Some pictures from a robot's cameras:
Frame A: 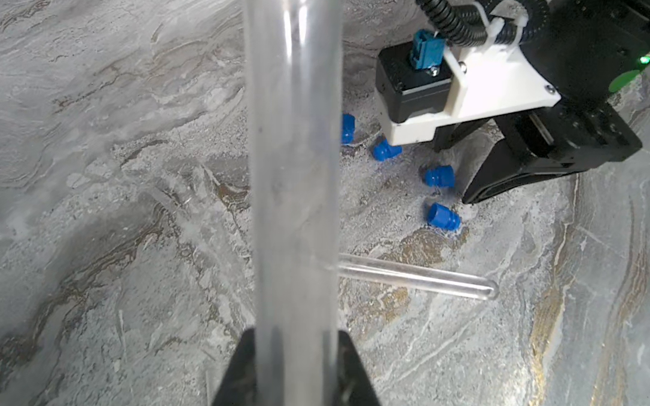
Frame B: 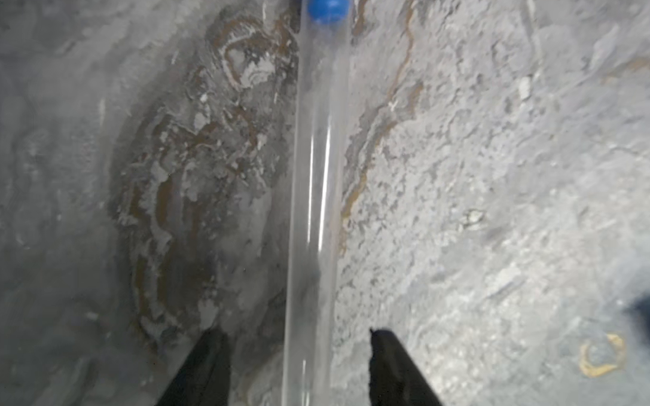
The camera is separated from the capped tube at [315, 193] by 4.9 in.
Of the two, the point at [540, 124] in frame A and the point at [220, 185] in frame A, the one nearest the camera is the point at [540, 124] in frame A.
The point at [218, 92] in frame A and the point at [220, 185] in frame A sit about 3.3 in from each other.
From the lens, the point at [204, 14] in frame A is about 14.6 in away.
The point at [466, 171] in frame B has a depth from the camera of 4.9 in.
